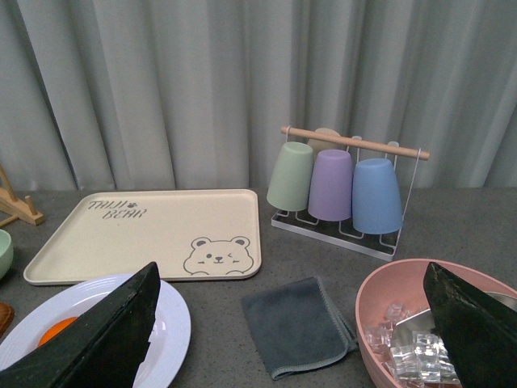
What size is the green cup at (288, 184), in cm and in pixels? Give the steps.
True span ≈ 12.2 cm
Edge pixels: (285, 210), (295, 142)
Apparent span = sqrt((295 - 285)^2 + (210 - 142)^2) = 69 px
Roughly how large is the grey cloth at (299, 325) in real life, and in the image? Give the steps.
True span ≈ 12.1 cm
Edge pixels: (253, 341), (339, 313)
Apparent span = sqrt((339 - 253)^2 + (341 - 313)^2) = 90 px
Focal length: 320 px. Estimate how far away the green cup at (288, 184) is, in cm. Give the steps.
Distance from the camera = focal length * true span / apparent span = 320 * 12.2 / 69 = 56.6 cm
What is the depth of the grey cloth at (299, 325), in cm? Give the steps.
Distance from the camera = focal length * true span / apparent span = 320 * 12.1 / 90 = 43.0 cm
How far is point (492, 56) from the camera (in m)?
0.647
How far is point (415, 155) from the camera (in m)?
0.519
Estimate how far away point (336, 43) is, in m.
0.624
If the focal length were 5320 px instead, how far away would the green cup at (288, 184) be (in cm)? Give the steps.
Distance from the camera = focal length * true span / apparent span = 5320 * 12.2 / 69 = 940.6 cm
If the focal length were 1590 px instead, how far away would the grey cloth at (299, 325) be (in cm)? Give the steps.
Distance from the camera = focal length * true span / apparent span = 1590 * 12.1 / 90 = 213.8 cm
